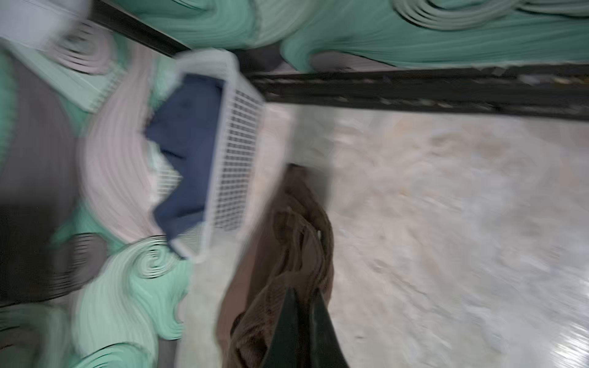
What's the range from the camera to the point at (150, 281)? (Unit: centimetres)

Maybe 55.5 centimetres.

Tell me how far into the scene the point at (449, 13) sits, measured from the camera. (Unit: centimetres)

Its depth is about 20.6 centimetres.

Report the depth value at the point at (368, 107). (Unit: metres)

0.304 metres from the camera.

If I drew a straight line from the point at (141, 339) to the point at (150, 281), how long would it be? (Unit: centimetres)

Around 16.5 centimetres, point to point.

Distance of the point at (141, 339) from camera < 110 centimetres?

yes

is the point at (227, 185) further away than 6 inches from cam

yes

